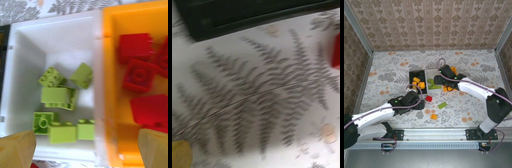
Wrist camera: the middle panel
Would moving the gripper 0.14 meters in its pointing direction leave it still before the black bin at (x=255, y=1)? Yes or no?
no
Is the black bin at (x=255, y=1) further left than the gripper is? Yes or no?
yes
